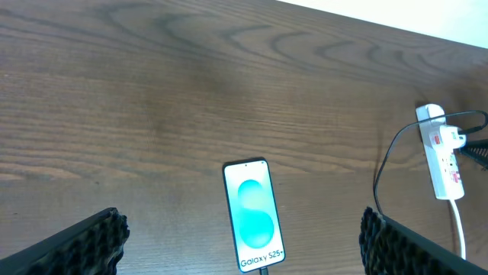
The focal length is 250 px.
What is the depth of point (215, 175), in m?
0.38
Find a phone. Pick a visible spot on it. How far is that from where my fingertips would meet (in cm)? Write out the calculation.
Where the fingertips would meet: at (243, 225), depth: about 9.5 cm
Phone: at (253, 212), depth: about 37.6 cm
Forward = object depth - fingertip depth = 37.6 - 9.5 = 28.1 cm
Right of the fingertips: about 1.2 cm
Down from the fingertips: about 8.0 cm
Distance = sqrt(forward^2 + right^2 + down^2) = sqrt(28.1^2 + 1.2^2 + 8.0^2) = 29.2 cm
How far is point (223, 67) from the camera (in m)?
0.43
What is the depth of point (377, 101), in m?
0.53
